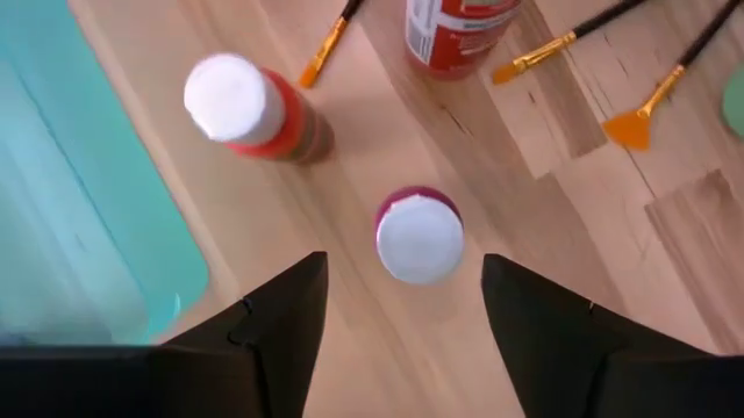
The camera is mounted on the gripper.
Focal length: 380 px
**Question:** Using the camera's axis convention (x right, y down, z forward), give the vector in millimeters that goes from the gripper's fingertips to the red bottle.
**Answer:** -48, -52, 7

